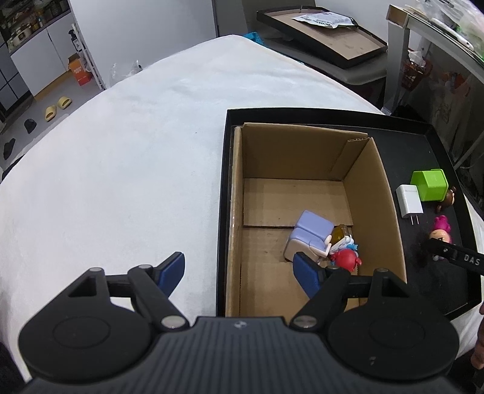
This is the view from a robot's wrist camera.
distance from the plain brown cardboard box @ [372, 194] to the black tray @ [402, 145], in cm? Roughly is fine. 21 cm
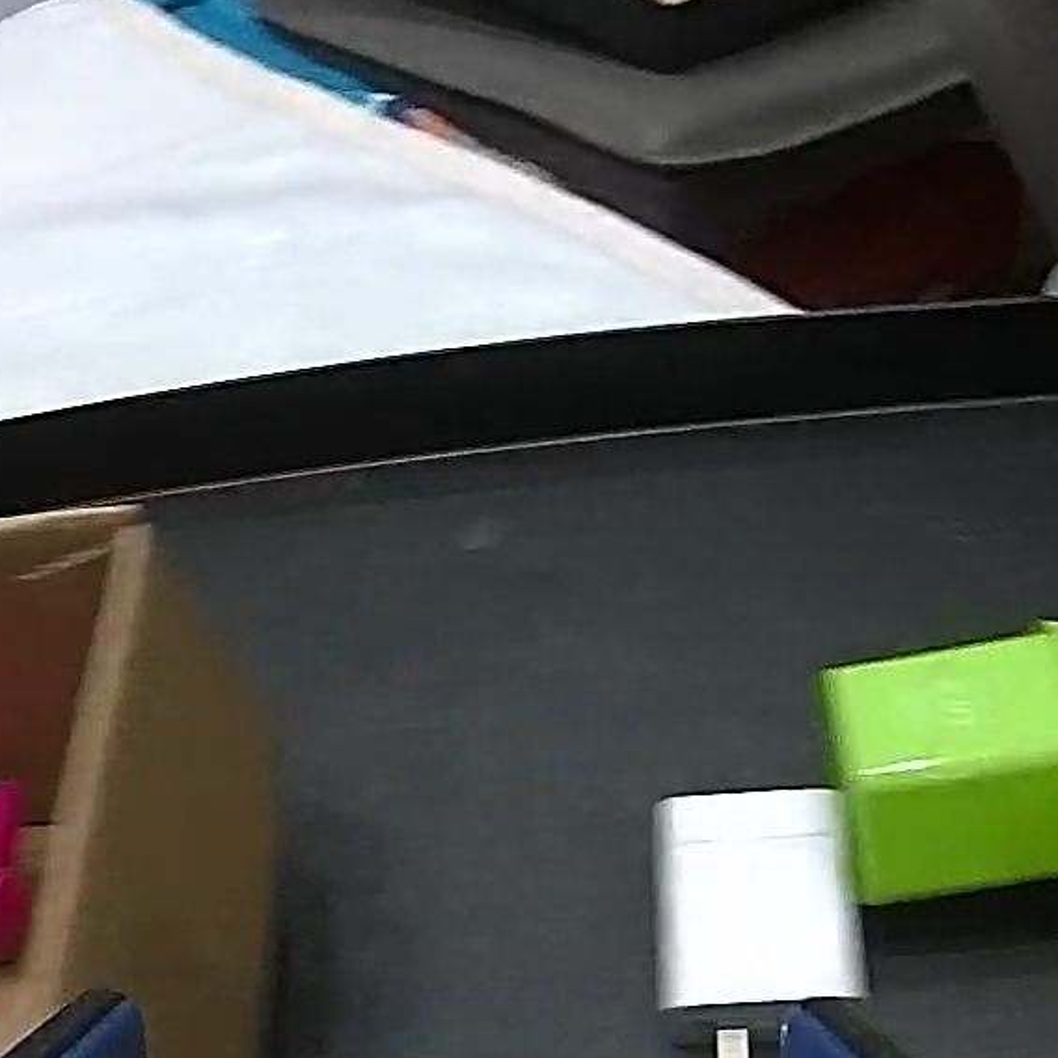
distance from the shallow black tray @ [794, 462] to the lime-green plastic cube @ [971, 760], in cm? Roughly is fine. 13 cm
